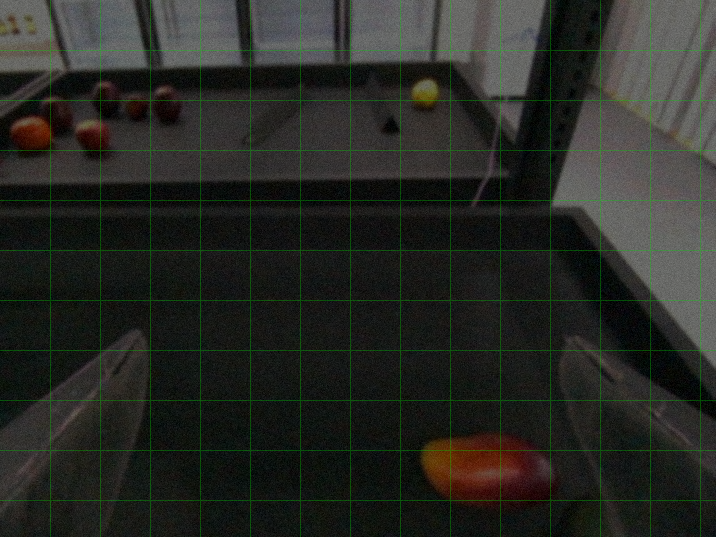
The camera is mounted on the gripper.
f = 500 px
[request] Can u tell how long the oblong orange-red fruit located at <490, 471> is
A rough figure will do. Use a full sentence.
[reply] The true length of the oblong orange-red fruit located at <490, 471>, not its pixel size, is 0.12 m.
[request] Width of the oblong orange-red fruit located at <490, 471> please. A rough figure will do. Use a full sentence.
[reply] The breadth of the oblong orange-red fruit located at <490, 471> is about 0.07 m.
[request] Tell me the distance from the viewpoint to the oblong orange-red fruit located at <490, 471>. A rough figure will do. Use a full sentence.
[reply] The oblong orange-red fruit located at <490, 471> lies at roughly 0.46 m from the camera.
